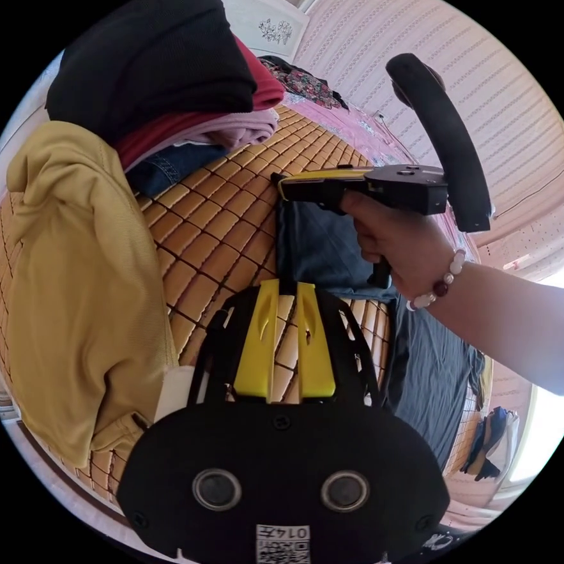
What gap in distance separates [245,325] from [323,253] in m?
0.161

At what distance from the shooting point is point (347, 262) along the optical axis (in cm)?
23.0

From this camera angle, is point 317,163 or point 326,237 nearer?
point 326,237

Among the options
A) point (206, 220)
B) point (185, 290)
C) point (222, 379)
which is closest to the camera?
point (222, 379)

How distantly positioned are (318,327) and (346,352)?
1.9 cm

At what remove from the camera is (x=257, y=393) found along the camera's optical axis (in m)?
0.060

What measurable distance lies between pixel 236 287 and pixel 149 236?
8.8 centimetres

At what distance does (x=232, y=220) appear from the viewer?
188mm

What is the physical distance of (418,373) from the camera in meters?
0.232

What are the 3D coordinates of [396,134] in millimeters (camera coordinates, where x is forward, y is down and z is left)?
(941, -1158, -883)

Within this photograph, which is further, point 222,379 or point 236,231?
point 236,231

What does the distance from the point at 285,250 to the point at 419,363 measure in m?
0.299

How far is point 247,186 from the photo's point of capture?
0.690 ft

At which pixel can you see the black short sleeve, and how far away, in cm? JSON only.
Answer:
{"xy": [319, 243], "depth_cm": 22.3}

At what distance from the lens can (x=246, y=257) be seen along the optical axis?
181 millimetres

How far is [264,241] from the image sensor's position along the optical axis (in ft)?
0.638

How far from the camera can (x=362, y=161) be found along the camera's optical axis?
397 mm

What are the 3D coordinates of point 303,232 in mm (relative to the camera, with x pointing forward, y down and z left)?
(218, -61, -27)

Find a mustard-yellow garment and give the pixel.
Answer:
(75,274)
